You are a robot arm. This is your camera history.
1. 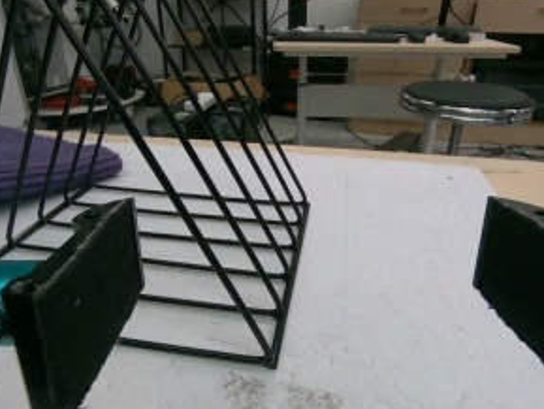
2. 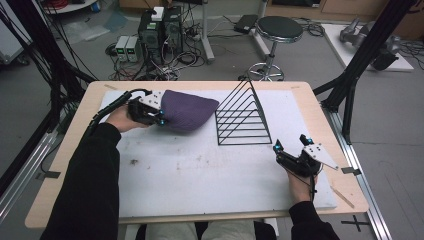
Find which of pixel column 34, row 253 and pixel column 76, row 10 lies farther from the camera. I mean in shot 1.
pixel column 76, row 10

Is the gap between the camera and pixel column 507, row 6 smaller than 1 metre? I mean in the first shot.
no

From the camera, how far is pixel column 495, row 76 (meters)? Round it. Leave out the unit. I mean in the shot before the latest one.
2.2

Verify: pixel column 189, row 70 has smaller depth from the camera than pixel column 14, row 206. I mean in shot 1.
no

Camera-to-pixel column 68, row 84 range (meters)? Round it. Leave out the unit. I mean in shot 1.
2.8

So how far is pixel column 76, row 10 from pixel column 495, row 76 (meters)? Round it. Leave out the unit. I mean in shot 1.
2.6

